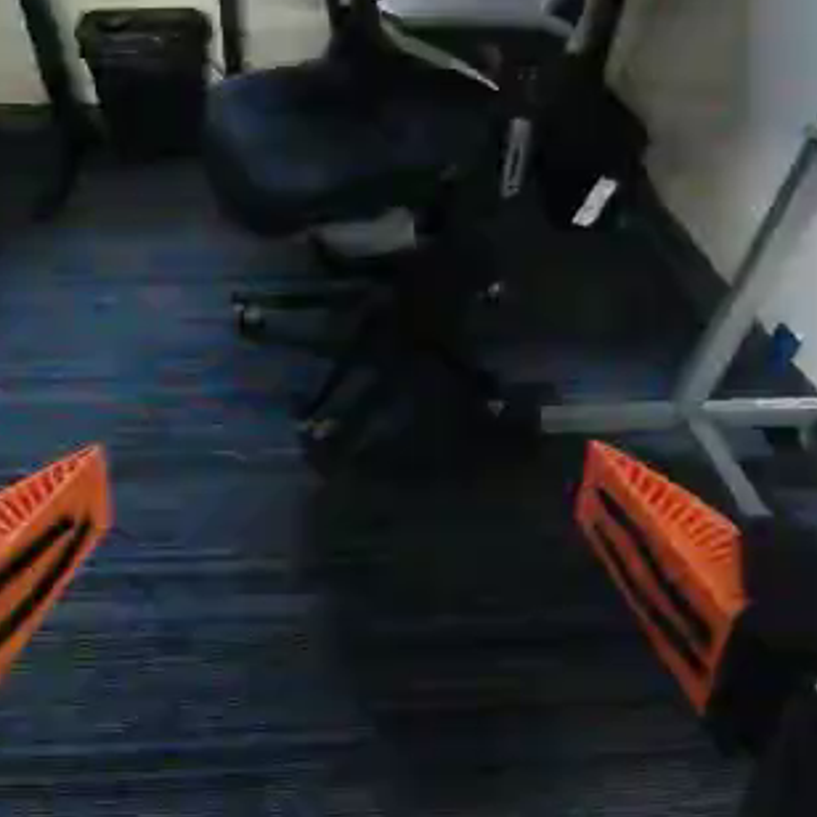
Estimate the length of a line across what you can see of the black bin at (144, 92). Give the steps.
Real size ≈ 42.8 cm
Endpoints: (144, 9), (144, 157)
Size in pixels = 157 - 9 = 148 px
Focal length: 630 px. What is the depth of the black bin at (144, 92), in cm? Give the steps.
Distance = focal length * real size / size in pixels = 630 * 42.8 / 148 = 182.2 cm
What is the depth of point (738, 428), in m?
1.219
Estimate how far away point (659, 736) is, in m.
0.831
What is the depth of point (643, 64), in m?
1.751
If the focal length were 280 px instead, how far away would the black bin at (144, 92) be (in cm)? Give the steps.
Distance = focal length * real size / size in pixels = 280 * 42.8 / 148 = 81.0 cm
